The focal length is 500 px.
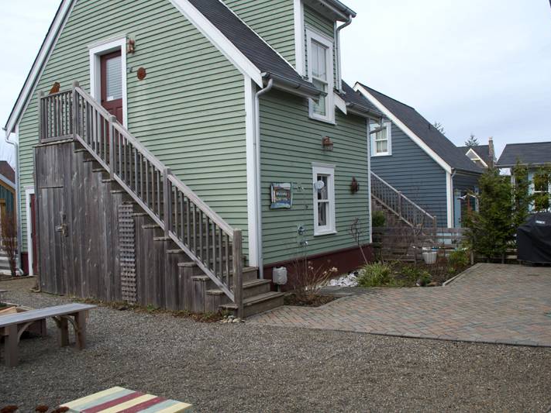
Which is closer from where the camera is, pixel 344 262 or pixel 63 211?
pixel 63 211

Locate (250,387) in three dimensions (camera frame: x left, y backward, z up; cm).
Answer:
(24, -487, -178)

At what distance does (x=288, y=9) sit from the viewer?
11.2 meters

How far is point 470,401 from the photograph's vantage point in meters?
4.35

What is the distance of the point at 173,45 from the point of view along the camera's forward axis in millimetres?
10632

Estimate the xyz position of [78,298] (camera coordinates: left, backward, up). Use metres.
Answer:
(3.96, -10.05, -1.86)

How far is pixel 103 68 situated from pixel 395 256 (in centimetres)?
914

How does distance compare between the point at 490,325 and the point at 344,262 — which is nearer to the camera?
the point at 490,325

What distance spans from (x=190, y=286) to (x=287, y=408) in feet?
14.0

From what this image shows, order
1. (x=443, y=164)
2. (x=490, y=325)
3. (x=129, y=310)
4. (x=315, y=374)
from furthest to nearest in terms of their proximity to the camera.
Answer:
(x=443, y=164), (x=129, y=310), (x=490, y=325), (x=315, y=374)

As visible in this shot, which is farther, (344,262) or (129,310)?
(344,262)

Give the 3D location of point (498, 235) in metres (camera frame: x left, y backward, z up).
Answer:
(-6.09, -13.44, -0.80)

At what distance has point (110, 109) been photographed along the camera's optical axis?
12217mm

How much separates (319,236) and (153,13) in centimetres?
620

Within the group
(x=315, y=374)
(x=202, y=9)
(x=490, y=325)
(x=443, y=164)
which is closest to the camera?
(x=315, y=374)

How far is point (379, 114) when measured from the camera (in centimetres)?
1388

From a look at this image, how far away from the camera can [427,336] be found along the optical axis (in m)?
6.51

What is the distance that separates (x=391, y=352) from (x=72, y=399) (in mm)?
3518

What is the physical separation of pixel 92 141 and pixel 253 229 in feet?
11.9

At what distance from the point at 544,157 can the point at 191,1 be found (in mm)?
16865

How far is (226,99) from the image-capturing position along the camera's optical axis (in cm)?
985

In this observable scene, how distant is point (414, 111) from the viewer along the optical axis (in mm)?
26754

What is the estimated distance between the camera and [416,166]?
20.7 meters
